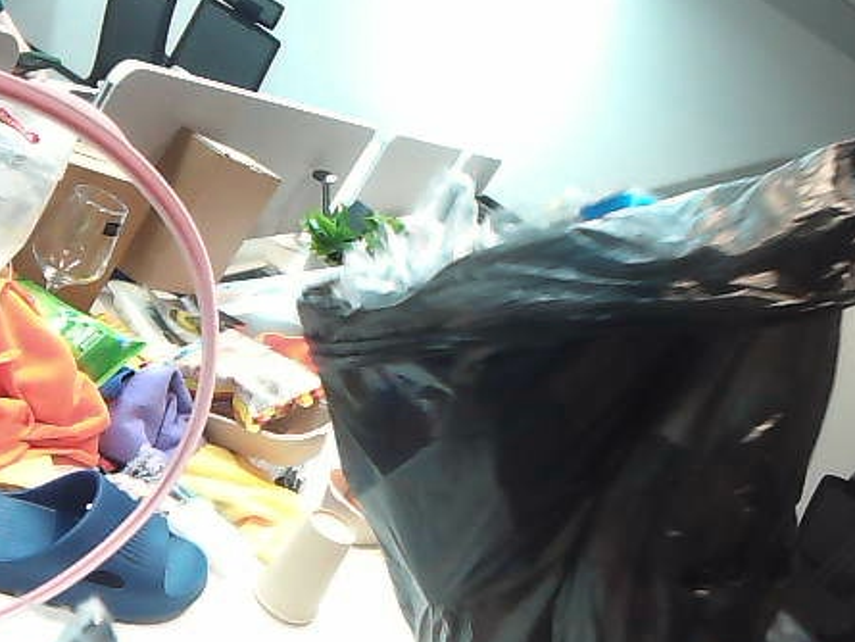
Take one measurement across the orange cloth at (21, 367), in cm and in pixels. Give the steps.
Physical size ≈ 16.7 cm
Opposite edges: (18, 286), (25, 455)
Apparent size = √((25 − 18)² + (455 − 286)²) = 169 px
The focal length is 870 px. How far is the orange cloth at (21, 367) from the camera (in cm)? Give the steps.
Depth = focal length × physical size / apparent size = 870 × 16.7 / 169 = 86.0 cm
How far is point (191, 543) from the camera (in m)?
0.857
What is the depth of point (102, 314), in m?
1.175
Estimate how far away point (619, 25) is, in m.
4.899
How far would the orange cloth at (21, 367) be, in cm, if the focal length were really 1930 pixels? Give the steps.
Depth = focal length × physical size / apparent size = 1930 × 16.7 / 169 = 190.7 cm
